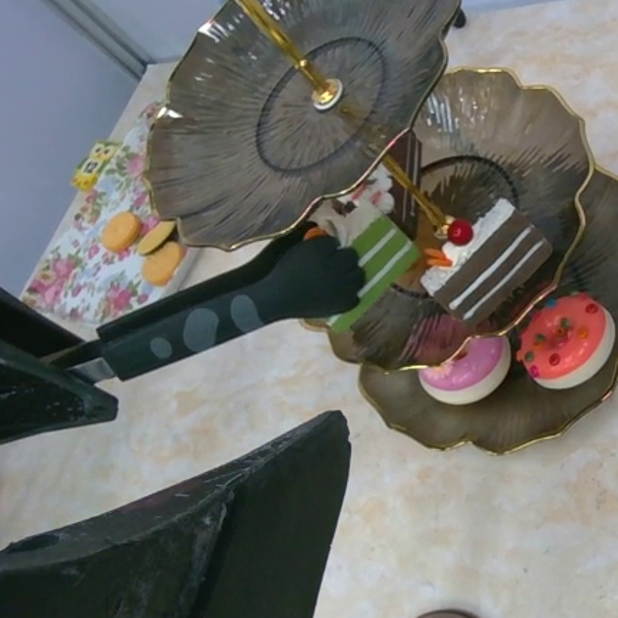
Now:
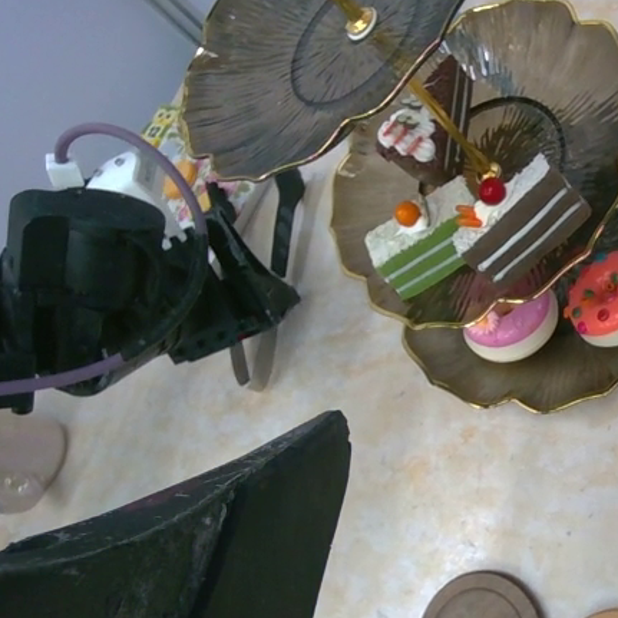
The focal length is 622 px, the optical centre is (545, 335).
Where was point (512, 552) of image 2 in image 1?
[471, 591]
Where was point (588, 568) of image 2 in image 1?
[545, 603]
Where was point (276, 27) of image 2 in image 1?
[239, 93]
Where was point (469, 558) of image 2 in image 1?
[429, 598]
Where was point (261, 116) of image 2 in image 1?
[227, 182]
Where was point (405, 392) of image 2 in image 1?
[360, 433]
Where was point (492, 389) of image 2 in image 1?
[448, 431]
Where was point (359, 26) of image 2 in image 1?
[325, 97]
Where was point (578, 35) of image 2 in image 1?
[523, 98]
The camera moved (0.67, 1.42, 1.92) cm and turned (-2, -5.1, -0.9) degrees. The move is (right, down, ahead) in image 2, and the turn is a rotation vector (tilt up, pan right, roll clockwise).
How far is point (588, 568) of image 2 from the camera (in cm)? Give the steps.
In image 1: (545, 603)
Lens distortion: small
With the camera's turn undone = (545, 603) rotated by (2, 5.1, 0.9) degrees = (596, 579)
Disparity in y = 579 − 568 = 11 px
Pixels from centre = 579 − 335 = 244 px
Depth = (focal length × move down − pixels from centre × move ahead) ÷ disparity = (622 × 1.42 − 244 × 1.92) ÷ 11 = (883.24 − 468.48) ÷ 11 = 414.76 ÷ 11 = 37.7 cm
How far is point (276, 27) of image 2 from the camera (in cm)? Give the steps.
In image 1: (239, 93)
Lens distortion: small
With the camera's turn undone = (239, 93) rotated by (2, 5.1, 0.9) degrees = (305, 73)
Disparity in y = 73 − 27 = 46 px
Pixels from centre = 73 − 335 = -262 px
Depth = (focal length × move down − pixels from centre × move ahead) ÷ disparity = (622 × 1.42 − (-262) × 1.92) ÷ 46 = (883.24 − (-503.04)) ÷ 46 = 1386.28 ÷ 46 = 30.1 cm
